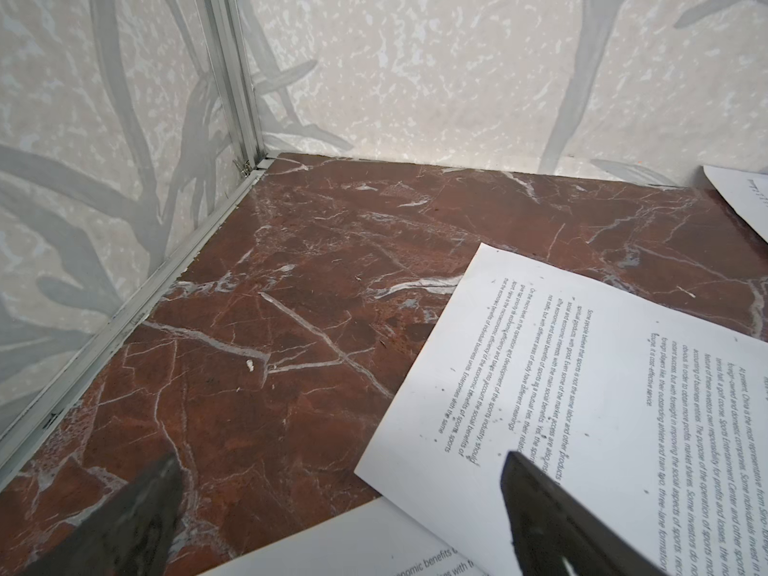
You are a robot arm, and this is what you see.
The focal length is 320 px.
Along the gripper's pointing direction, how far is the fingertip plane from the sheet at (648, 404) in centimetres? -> 7.3 centimetres
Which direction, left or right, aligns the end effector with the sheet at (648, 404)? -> Right
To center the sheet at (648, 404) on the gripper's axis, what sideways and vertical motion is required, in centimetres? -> Right by 17.8 centimetres, down by 5.2 centimetres
